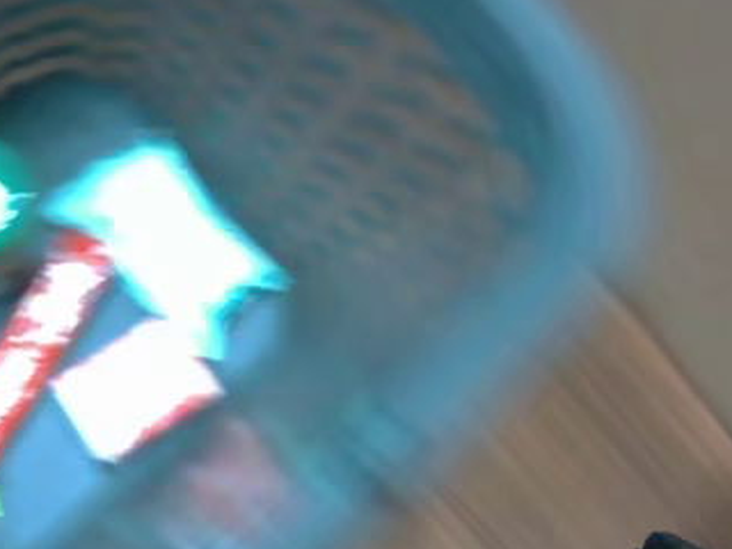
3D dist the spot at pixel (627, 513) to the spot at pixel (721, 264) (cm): 19.7
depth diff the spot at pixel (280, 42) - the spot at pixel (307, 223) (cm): -6.7
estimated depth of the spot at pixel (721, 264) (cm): 57.6
